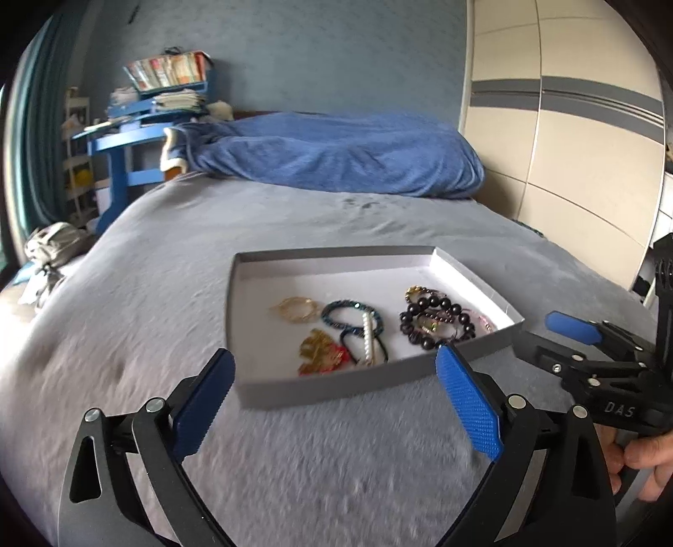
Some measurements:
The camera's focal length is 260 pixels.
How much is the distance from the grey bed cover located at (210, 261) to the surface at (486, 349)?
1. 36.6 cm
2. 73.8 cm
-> 1
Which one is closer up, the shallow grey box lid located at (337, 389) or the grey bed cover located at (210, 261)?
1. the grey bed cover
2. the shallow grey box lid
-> 2
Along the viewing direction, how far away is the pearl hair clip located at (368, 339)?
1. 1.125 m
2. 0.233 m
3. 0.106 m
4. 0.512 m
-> 2
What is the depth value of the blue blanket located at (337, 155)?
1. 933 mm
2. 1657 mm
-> 1
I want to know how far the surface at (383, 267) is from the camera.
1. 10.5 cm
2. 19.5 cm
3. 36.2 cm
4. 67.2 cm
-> 3
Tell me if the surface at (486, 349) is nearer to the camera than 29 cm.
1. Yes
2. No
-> 1
